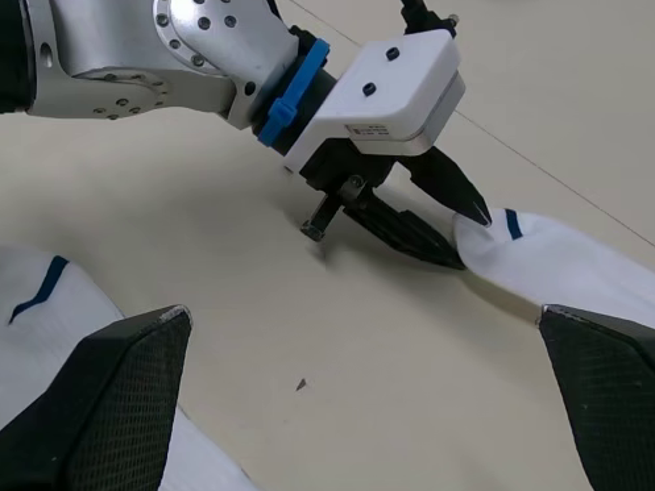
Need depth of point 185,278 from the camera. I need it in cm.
~28.0 centimeters
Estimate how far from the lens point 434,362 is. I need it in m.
~0.251 meters
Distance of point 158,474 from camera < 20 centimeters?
Yes
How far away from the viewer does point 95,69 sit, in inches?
~8.8 inches
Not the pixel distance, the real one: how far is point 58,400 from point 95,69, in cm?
~19.9 centimeters
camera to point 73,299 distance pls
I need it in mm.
~268 millimeters
